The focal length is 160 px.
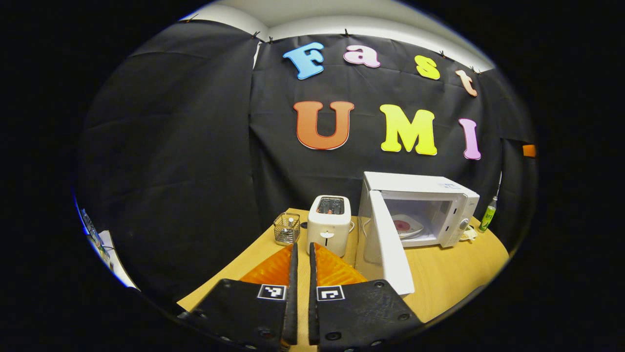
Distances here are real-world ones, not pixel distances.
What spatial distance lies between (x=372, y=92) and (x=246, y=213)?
3.180ft

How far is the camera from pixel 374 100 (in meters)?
0.64

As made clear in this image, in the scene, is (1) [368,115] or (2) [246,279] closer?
(2) [246,279]

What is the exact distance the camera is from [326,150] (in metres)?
0.71

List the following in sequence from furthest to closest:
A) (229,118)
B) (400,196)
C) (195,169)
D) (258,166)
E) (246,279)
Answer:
1. (258,166)
2. (229,118)
3. (195,169)
4. (400,196)
5. (246,279)

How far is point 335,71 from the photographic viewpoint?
2.091 feet

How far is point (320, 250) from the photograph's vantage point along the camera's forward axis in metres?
0.12

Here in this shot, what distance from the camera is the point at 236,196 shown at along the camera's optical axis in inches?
27.06

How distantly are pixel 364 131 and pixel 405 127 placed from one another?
22.5 cm

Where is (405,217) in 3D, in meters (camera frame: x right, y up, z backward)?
(0.362, -0.174, -0.505)

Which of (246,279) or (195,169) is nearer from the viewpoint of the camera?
(246,279)

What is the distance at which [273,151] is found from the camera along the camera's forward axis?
716mm

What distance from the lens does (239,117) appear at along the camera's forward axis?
2.084ft

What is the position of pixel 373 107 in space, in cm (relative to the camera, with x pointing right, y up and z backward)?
(30.7, 39.4, -65.1)

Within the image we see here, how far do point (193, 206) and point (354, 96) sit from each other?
96.6 cm

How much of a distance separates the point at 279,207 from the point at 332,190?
29.6 cm

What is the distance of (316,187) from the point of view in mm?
739

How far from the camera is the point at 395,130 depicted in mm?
651

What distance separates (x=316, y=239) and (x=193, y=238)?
61.8 cm

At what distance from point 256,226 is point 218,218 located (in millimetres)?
235

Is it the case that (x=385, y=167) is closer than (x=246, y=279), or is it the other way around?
(x=246, y=279)

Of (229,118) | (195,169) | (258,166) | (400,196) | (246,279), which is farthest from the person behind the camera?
(258,166)

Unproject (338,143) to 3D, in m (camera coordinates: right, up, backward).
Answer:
(0.125, 0.180, -0.699)
